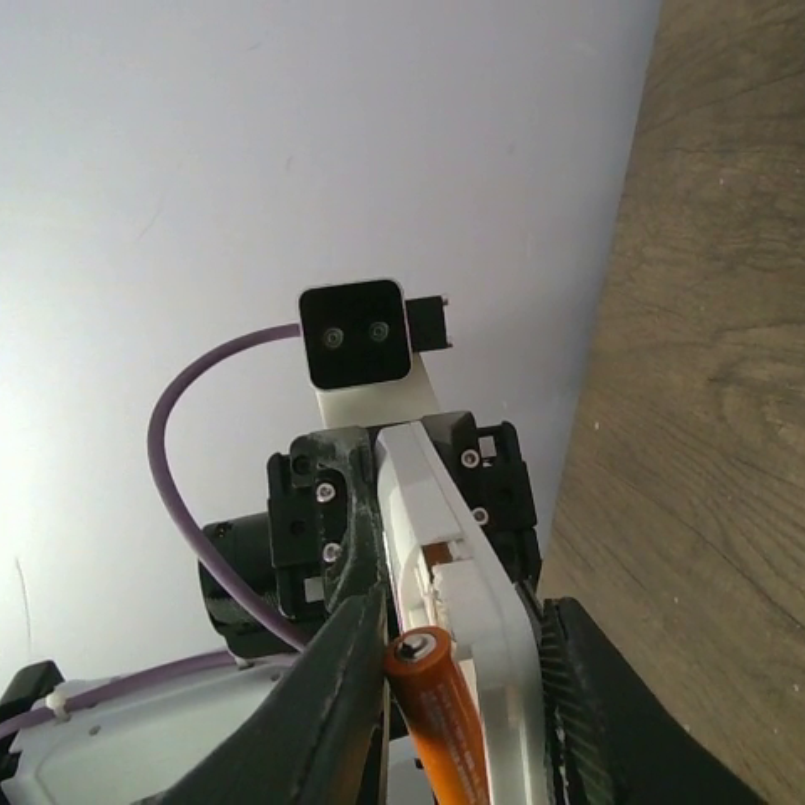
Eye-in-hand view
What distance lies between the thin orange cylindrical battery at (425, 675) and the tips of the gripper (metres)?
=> 0.015 m
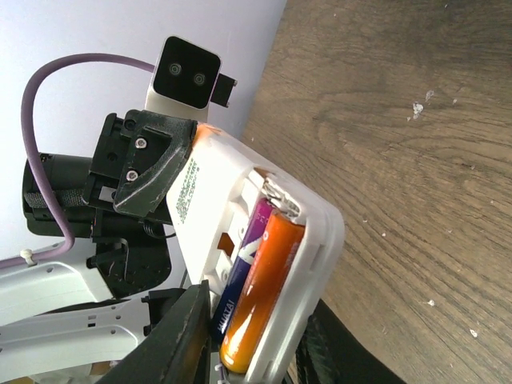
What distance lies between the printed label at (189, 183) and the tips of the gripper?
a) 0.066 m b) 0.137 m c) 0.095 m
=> a
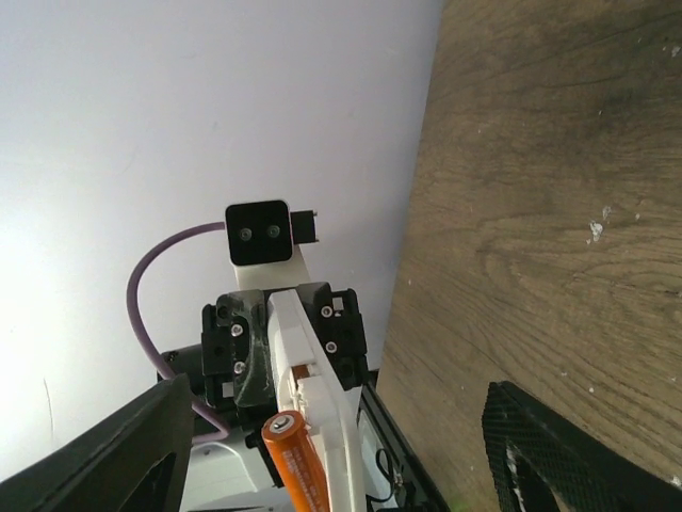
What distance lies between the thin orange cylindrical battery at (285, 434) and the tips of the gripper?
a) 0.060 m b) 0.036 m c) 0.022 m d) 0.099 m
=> c
